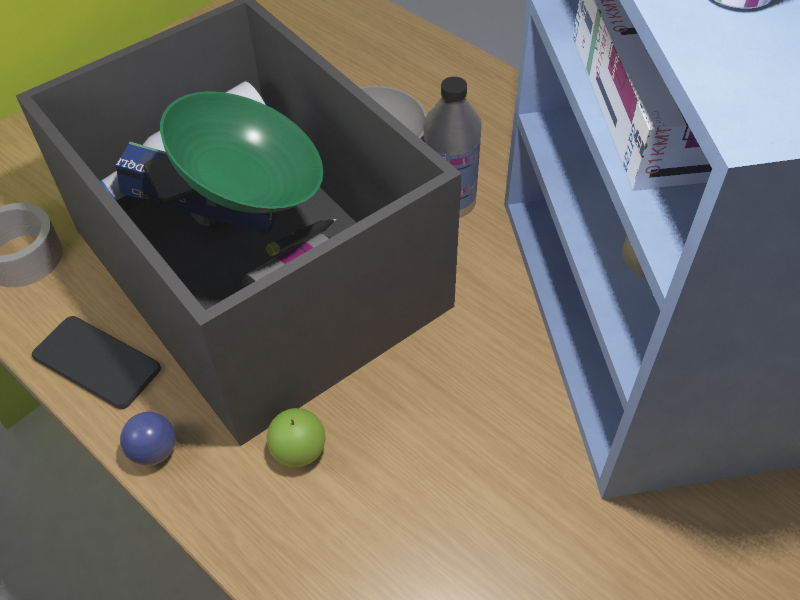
range to the bowl near x=240, y=152 (cm): 97
more remote of point x=235, y=88 and the ball near x=147, y=438: point x=235, y=88
measured depth of the phone near x=96, y=362 (cm): 100
the marker near x=298, y=236 → the phone near x=96, y=362 length (cm): 27
depth to the marker near x=298, y=236 (cm): 100
point x=565, y=286 depth (cm): 105
